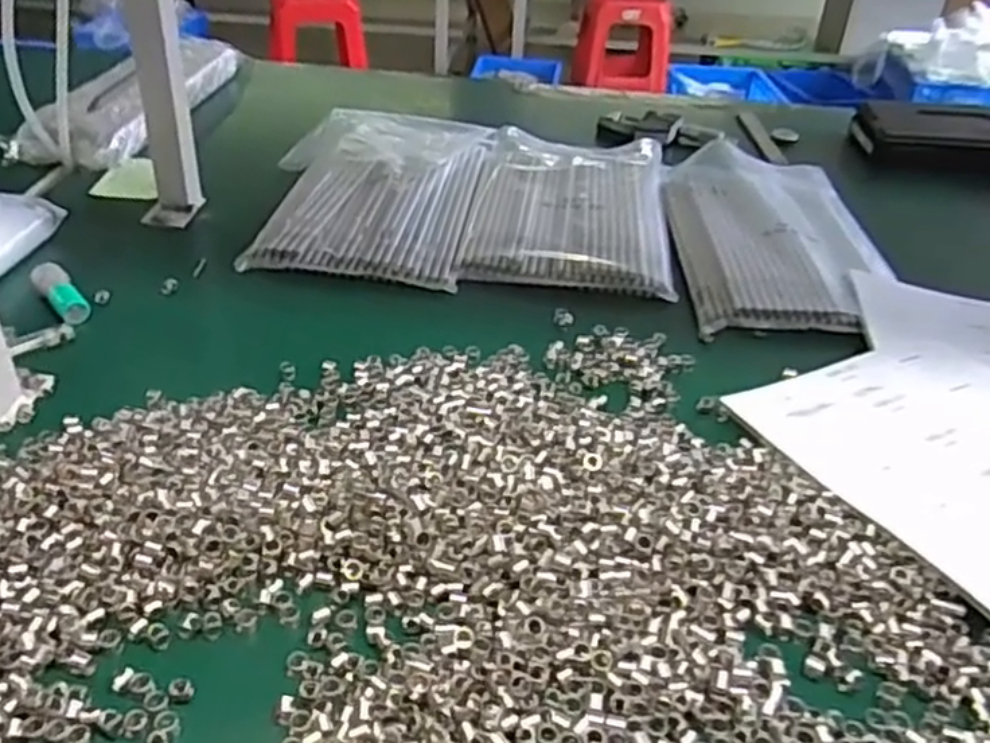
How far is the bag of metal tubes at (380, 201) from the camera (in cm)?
85.3
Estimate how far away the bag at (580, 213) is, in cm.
87.6
